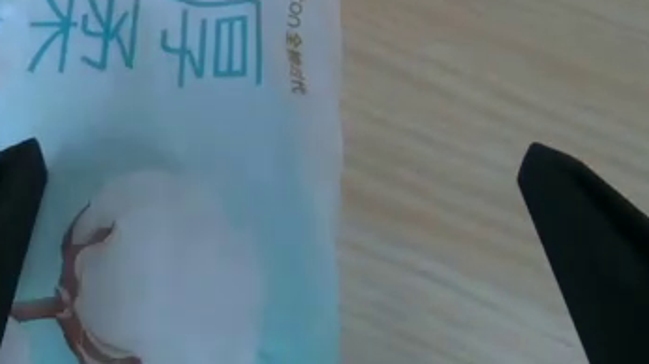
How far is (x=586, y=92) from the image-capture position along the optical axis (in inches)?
8.67

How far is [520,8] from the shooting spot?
0.747 feet

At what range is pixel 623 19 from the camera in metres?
0.230

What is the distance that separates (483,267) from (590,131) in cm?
6.0

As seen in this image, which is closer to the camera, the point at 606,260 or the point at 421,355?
the point at 606,260

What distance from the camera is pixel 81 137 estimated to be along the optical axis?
0.381ft

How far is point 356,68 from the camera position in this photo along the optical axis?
0.214m

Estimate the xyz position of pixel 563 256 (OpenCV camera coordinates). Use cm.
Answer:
(4.1, 1.3, 11.3)

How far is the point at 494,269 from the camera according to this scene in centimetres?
20.1

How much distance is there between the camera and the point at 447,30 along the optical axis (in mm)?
222

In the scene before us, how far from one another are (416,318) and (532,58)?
10.0 centimetres

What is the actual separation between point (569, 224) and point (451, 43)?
123mm

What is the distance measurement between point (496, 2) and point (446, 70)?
3.3 centimetres

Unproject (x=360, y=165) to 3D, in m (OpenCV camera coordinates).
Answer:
(0.011, -0.005, 0.204)

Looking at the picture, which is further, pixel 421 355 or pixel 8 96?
pixel 421 355

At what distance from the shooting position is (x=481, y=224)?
0.204 metres
